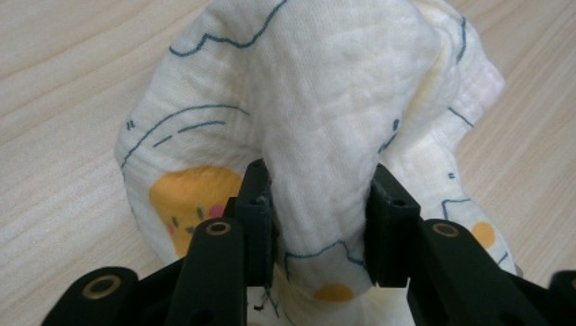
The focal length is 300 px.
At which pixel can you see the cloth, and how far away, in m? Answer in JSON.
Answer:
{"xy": [326, 102], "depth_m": 0.077}

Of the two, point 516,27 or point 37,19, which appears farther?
point 516,27

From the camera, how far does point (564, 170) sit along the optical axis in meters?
0.164

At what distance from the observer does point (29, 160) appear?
12.1 cm

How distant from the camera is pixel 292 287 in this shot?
8.8cm

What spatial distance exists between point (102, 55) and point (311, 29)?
0.362 feet

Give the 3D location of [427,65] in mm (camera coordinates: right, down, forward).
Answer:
(42, -30, 89)

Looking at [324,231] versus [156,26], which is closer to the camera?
[324,231]

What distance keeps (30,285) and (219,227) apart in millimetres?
98

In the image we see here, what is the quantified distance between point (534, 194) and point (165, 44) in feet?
0.681

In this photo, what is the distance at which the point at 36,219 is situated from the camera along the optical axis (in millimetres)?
118

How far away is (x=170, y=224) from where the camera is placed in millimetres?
97

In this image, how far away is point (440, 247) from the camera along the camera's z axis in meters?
0.063

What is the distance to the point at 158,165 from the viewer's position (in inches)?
3.74

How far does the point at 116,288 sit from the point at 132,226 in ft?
0.252

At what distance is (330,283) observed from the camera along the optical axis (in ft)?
0.273

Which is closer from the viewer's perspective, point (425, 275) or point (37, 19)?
point (425, 275)

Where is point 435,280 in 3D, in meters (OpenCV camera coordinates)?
(0.030, 0.024, 0.060)
